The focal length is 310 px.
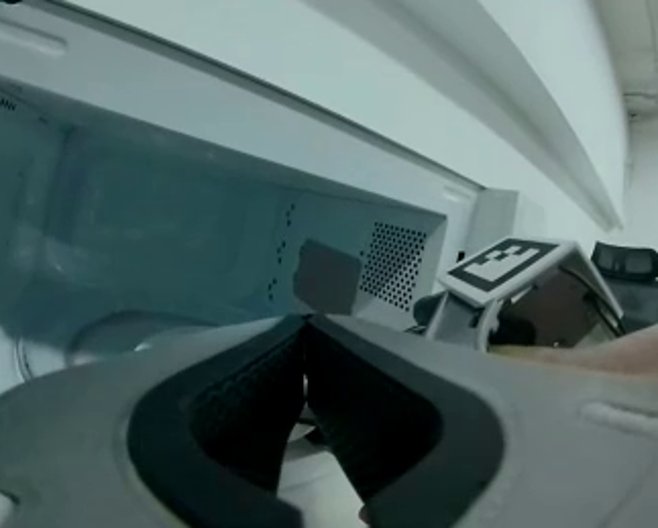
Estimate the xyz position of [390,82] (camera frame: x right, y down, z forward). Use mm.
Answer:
(140, -381, 576)

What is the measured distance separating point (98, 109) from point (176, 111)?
0.097 ft

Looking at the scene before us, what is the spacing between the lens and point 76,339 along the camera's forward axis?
0.227 m

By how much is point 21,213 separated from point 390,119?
0.639m

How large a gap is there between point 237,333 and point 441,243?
176mm

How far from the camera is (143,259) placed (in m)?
0.340

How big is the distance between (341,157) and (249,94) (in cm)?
5.8

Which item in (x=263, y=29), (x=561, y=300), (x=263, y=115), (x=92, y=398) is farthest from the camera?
(x=263, y=29)

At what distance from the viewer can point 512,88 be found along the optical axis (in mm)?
821

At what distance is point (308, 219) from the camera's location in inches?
14.49

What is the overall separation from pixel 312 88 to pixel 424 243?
38.6 cm

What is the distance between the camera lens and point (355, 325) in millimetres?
108

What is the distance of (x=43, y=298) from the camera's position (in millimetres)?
245

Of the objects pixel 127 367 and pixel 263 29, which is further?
pixel 263 29

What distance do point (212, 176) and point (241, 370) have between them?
1.087ft

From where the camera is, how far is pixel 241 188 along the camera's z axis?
1.261 ft

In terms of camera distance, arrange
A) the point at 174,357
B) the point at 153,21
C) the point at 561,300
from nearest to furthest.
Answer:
the point at 174,357
the point at 561,300
the point at 153,21

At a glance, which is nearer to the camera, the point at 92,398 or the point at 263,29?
the point at 92,398

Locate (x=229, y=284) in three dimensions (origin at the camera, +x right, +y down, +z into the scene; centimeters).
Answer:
(-13.2, 3.1, 41.0)

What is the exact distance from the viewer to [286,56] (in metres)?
0.429

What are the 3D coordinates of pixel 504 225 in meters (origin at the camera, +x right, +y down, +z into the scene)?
(0.140, -0.025, 0.232)

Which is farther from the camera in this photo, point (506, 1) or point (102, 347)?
point (506, 1)

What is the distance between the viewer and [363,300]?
0.287 metres
